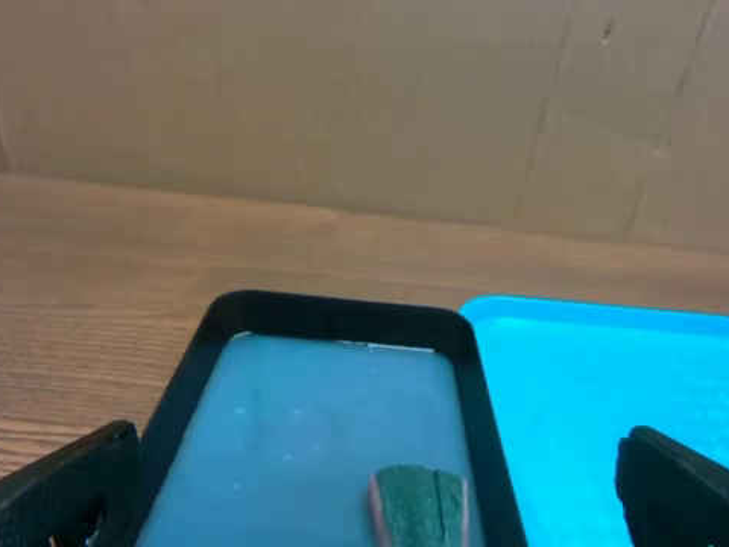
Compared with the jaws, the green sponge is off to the right.
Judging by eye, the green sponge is 9.8 in from the camera.
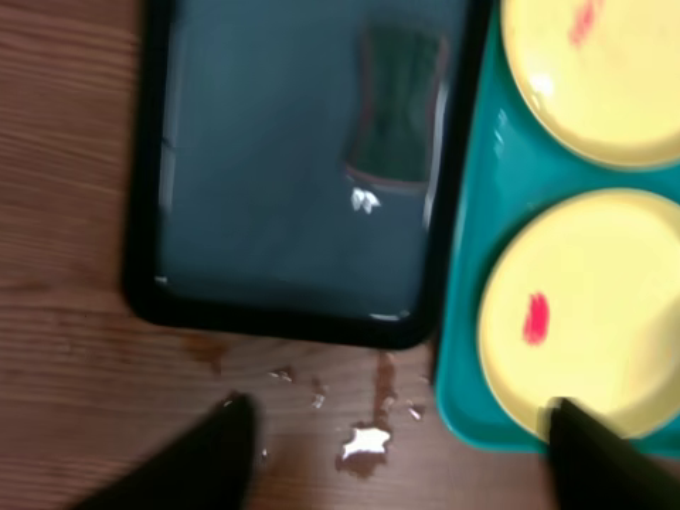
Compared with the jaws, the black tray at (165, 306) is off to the left.
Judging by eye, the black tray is 11.2 in from the camera.
